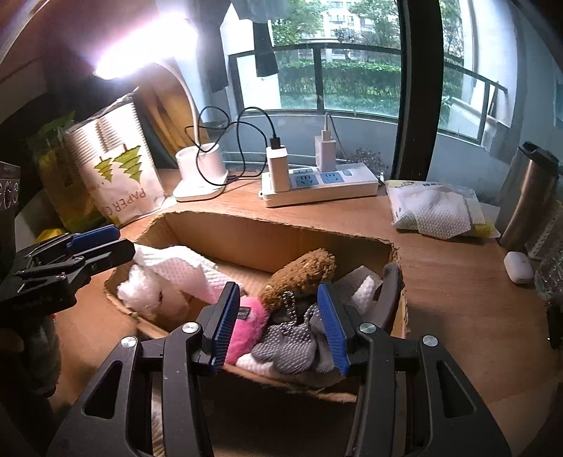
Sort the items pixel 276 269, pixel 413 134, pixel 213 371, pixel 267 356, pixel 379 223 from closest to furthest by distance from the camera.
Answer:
pixel 213 371 < pixel 267 356 < pixel 276 269 < pixel 379 223 < pixel 413 134

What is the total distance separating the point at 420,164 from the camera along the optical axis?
1.173 feet

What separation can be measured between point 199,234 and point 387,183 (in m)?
0.303

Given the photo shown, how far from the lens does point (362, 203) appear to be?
1.055 ft

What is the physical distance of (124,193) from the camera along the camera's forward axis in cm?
30.6

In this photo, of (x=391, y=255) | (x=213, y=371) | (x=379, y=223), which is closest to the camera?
(x=213, y=371)

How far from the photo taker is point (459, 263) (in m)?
0.208

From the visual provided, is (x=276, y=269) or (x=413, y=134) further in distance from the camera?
(x=413, y=134)

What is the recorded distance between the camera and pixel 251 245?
0.227 m

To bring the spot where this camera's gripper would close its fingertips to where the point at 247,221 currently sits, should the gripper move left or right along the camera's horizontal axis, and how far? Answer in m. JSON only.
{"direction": "left", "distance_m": 0.031}

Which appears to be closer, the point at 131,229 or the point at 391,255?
the point at 391,255

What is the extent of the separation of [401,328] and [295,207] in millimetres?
242

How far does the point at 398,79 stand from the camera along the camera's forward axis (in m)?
0.322

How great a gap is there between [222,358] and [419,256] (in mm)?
256

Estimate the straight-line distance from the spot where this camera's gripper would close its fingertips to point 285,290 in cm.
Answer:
4.3

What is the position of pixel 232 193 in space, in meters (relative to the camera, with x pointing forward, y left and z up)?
(0.379, 0.082, 0.064)

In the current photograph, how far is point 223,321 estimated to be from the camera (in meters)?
0.084

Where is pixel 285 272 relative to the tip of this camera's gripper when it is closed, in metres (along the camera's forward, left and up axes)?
(0.048, -0.005, 0.002)

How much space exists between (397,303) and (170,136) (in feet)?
1.605

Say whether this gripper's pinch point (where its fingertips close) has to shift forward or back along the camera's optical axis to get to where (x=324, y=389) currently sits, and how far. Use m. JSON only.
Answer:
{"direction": "back", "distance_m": 0.028}

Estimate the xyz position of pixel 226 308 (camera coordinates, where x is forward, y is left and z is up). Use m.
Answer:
(0.093, 0.024, -0.036)

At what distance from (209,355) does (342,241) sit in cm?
14.8

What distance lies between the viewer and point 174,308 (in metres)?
0.189

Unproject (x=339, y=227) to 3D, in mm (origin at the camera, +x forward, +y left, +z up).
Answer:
(289, -84, 3)

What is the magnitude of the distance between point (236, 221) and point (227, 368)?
0.142 metres

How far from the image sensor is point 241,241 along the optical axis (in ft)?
0.750

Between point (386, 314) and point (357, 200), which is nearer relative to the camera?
point (386, 314)
